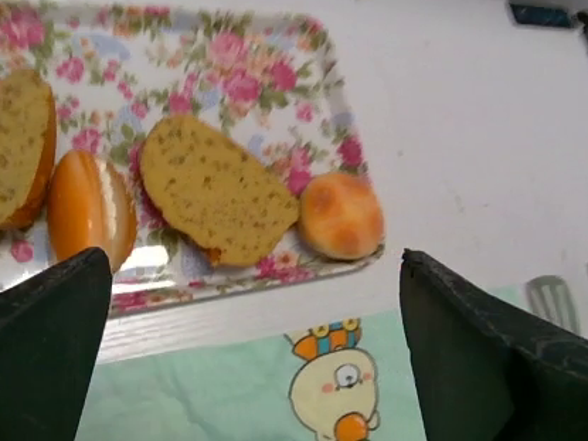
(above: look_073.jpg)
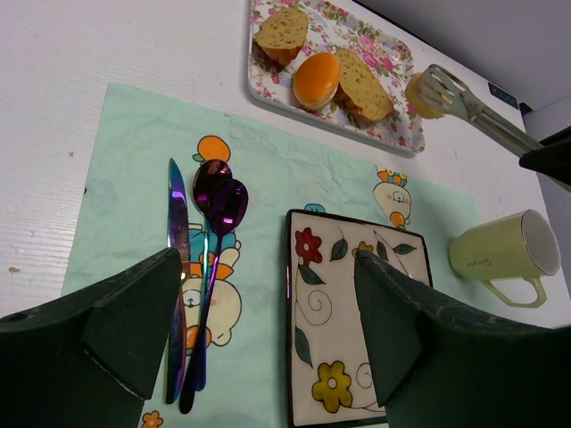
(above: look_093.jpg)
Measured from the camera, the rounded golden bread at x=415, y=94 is 447 mm away.
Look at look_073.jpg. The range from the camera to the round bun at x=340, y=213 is 387 mm.
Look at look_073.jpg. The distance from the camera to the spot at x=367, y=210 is 397 mm.
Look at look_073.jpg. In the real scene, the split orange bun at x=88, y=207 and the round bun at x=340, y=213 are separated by 168 mm, point to point.
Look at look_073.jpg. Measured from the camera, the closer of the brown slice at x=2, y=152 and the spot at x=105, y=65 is the brown slice at x=2, y=152.
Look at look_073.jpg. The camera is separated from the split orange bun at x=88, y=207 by 302 mm.
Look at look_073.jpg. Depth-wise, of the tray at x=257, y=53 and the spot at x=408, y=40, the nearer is the tray at x=257, y=53.
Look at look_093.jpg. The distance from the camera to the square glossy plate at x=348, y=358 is 363 mm.
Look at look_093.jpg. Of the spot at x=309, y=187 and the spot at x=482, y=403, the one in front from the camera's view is the spot at x=482, y=403.
